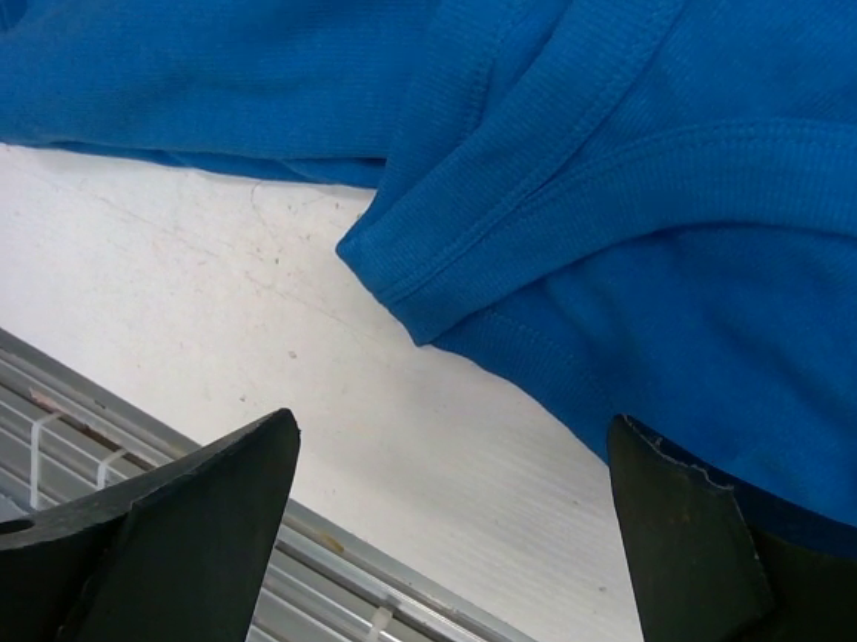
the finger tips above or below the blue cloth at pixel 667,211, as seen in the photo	below
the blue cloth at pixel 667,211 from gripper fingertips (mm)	79
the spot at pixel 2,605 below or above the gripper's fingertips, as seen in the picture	below
